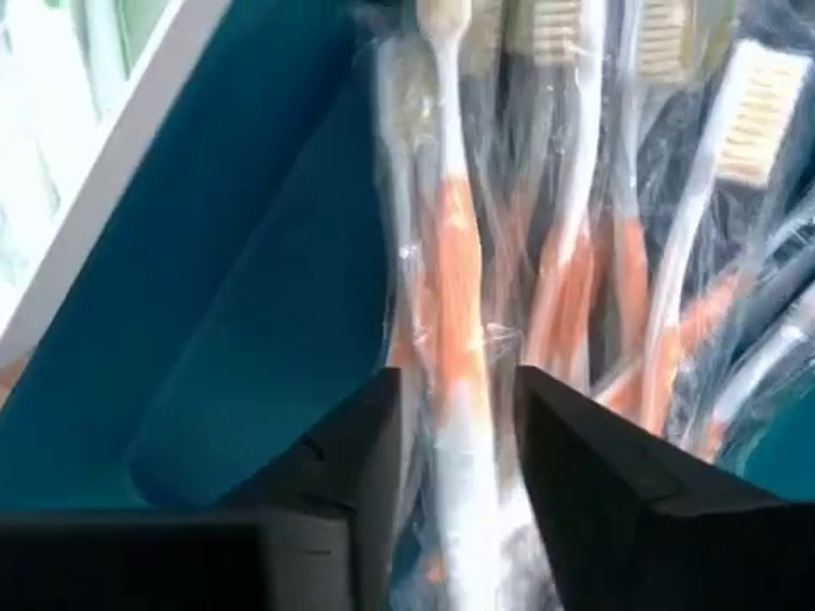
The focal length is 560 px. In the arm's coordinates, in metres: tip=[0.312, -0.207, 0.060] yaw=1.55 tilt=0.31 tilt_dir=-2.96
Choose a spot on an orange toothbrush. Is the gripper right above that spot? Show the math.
Orange toothbrush: pixel (454, 289)
Spot straight below the gripper: (467, 382)
Offset right in the picture ≈ -0.003 m
Offset up in the picture ≈ 0.021 m
Picture right, in the arm's axes = (cos(yaw), sin(yaw)) = (cos(1.55), sin(1.55)) = (0.021, 1.000)
Picture up, in the arm's axes = (-sin(yaw), cos(yaw)) = (-1.000, 0.021)
Move = offset right × picture right + offset up × picture up = -0.003 × (0.021, 1.000) + 0.021 × (-1.000, 0.021) = (-0.021, -0.003) m
Target = tip + move = (0.312, -0.207) + (-0.021, -0.003) = (0.291, -0.210) m
Distance to move = √((-0.021)² + (-0.003)²) = 0.021 m
Lined up (within 0.02 m)? 0.021 ≥ 0.02, so no
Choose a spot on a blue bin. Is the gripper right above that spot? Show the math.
Blue bin: pixel (241, 341)
Spot straight below the gripper: (467, 382)
Offset right in the picture ≈ -0.069 m
Offset up in the picture ≈ 0.003 m
Picture right, in the arm's axes = (cos(yaw), sin(yaw)) = (cos(1.55), sin(1.55)) = (0.021, 1.000)
Picture up, in the arm's axes = (-sin(yaw), cos(yaw)) = (-1.000, 0.021)
Move = offset right × picture right + offset up × picture up = -0.069 × (0.021, 1.000) + 0.003 × (-1.000, 0.021) = (-0.004, -0.069) m
Target = tip + move = (0.312, -0.207) + (-0.004, -0.069) = (0.308, -0.276) m
Distance to move = √((-0.004)² + (-0.069)²) = 0.069 m
Lined up (within 0.02 m)? 0.069 ≥ 0.02, so no
